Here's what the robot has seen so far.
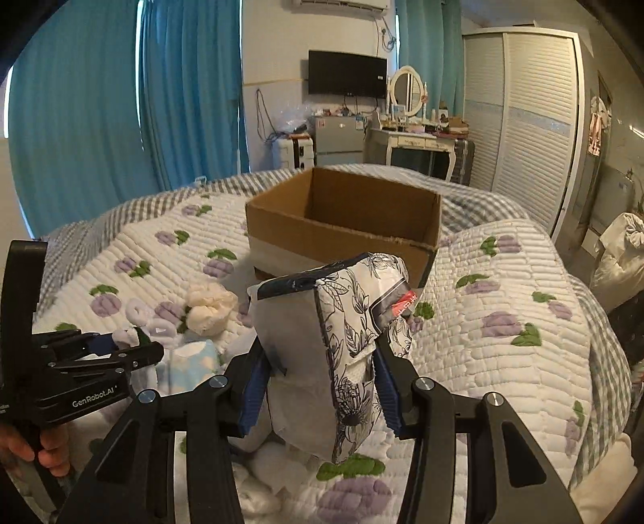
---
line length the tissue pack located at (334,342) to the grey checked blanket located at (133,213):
0.514 meters
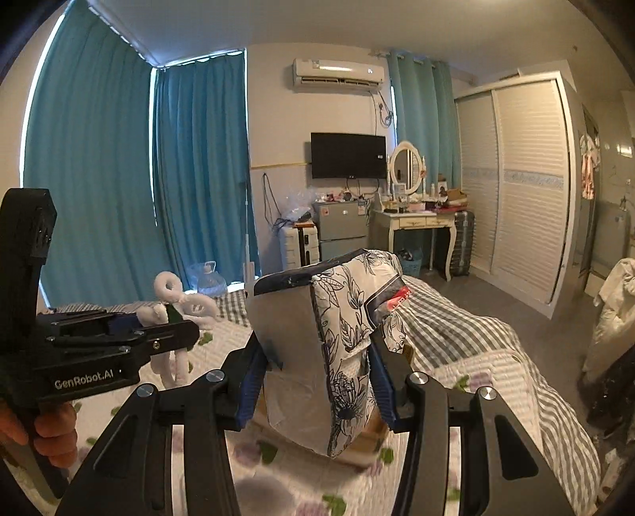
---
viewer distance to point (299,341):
0.086 meters
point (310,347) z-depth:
0.084 meters
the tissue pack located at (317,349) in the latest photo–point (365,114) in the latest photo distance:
2.437 meters
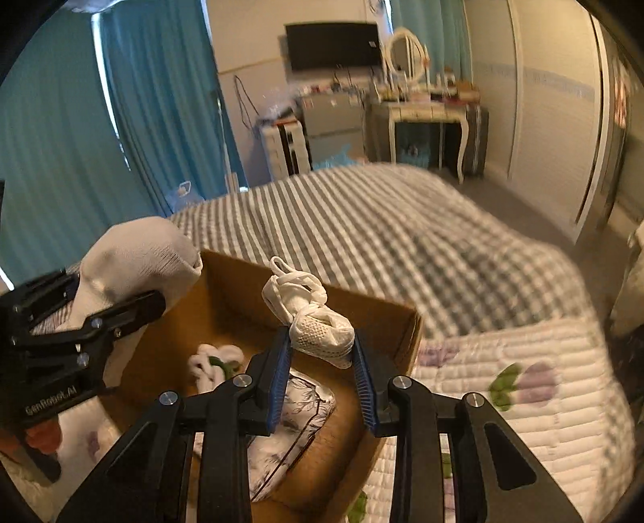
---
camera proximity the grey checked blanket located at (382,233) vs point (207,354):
Point (207,354)
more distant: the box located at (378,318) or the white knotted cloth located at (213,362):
The white knotted cloth
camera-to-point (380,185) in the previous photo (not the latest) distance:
2.193 meters
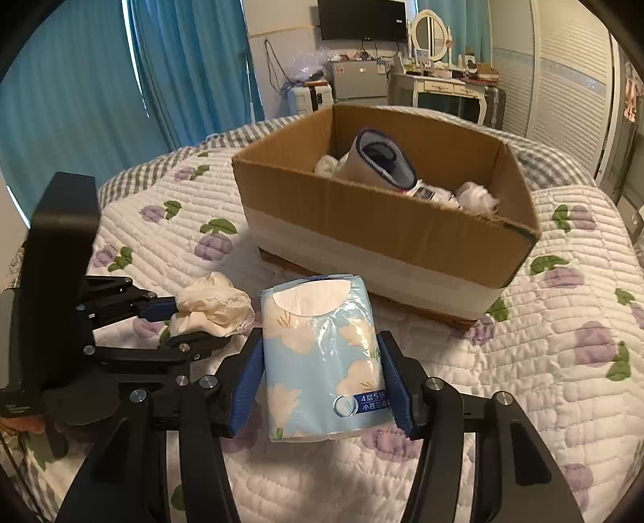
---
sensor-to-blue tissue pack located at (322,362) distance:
0.093 meters
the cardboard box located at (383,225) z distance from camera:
0.139 meters
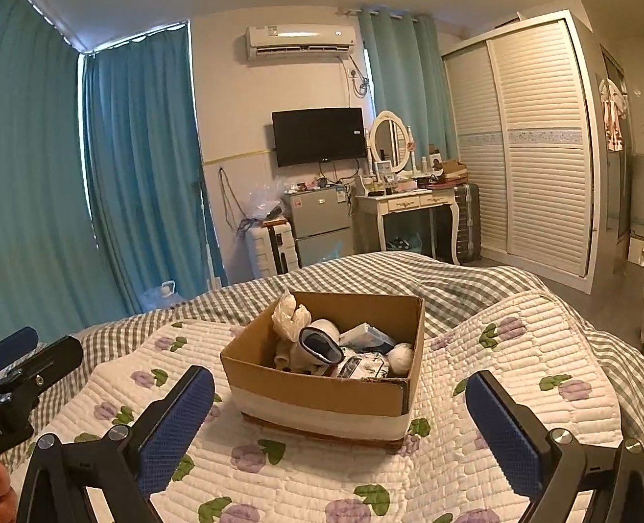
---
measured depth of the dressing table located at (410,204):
2.091 meters
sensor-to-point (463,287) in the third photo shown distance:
0.242 meters
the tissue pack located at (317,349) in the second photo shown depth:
0.082 meters
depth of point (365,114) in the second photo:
1.970 meters
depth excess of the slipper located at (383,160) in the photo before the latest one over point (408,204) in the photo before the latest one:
0.059 meters
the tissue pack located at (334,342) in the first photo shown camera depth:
0.081 meters
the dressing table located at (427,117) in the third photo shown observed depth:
1.429 meters
